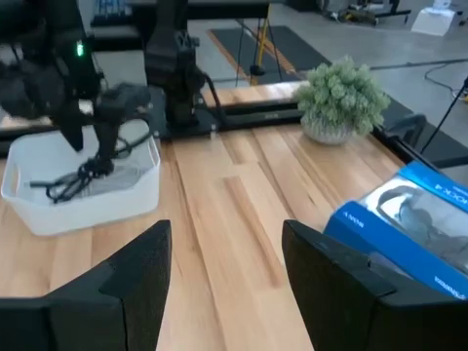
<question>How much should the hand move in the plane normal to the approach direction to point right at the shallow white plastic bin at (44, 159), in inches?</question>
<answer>left: 9.8 / down: 3.4</answer>
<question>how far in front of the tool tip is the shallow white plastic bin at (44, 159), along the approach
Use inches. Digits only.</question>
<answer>14.0</answer>
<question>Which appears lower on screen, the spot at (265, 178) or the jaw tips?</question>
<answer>the jaw tips</answer>
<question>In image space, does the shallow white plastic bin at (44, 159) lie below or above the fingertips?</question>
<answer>above</answer>
